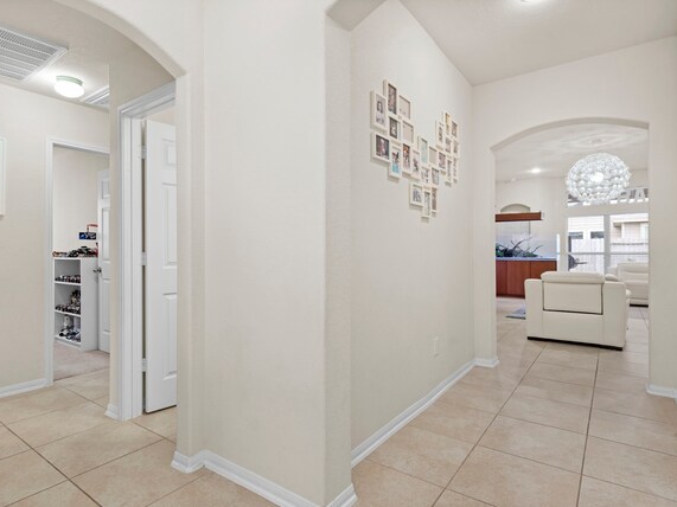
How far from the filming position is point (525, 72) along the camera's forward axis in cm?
360

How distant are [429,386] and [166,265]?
6.81ft

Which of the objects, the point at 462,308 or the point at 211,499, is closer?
the point at 211,499

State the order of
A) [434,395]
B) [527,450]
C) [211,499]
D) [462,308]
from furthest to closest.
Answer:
[462,308] → [434,395] → [527,450] → [211,499]

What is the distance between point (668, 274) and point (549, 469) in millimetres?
1964

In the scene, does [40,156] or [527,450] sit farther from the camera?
[40,156]

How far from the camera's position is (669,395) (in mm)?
3009

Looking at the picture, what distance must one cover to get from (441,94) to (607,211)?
8.03 metres

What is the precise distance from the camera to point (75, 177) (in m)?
5.72

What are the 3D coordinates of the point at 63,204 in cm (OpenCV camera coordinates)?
(-399, -71, 570)

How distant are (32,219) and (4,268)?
0.46 m

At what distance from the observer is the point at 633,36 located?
3.02m

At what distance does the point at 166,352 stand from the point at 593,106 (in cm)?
389

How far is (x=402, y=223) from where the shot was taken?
2.56 metres

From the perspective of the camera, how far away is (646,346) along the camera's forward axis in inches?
176

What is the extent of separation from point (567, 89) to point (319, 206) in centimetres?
300

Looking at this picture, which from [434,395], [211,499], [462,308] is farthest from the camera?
[462,308]

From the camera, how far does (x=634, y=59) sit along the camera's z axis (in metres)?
3.17

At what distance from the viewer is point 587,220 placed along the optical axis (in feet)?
31.2

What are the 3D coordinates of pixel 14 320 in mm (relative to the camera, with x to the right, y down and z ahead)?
(-2707, 560, 3281)

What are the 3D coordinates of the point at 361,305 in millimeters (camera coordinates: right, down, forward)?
(121, 279, 2153)

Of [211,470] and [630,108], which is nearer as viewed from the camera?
[211,470]

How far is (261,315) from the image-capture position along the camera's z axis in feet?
5.94
